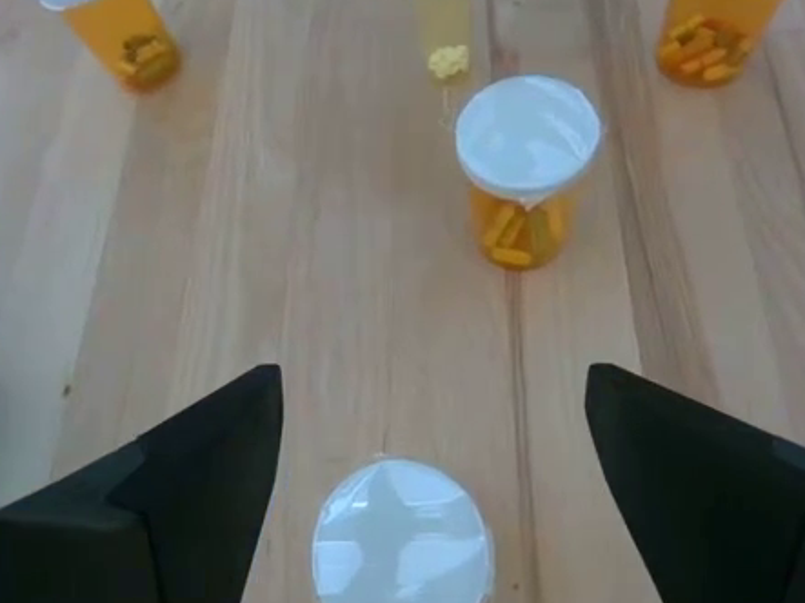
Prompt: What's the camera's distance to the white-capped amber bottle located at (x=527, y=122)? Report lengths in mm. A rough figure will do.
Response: 187 mm

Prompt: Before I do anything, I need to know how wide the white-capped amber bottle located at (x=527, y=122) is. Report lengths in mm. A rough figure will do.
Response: 38 mm

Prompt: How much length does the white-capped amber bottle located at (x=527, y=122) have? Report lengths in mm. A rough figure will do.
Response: 71 mm

